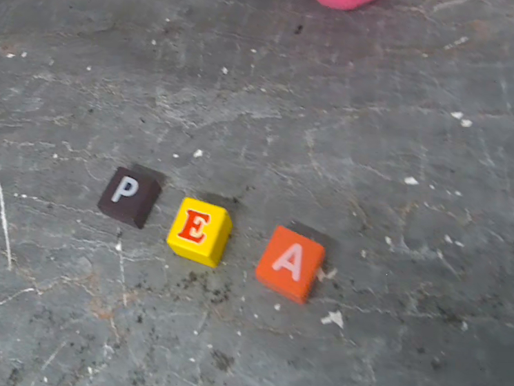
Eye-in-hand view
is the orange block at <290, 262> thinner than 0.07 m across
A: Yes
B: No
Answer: A: Yes
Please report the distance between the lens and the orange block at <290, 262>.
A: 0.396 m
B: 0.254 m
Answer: B: 0.254 m
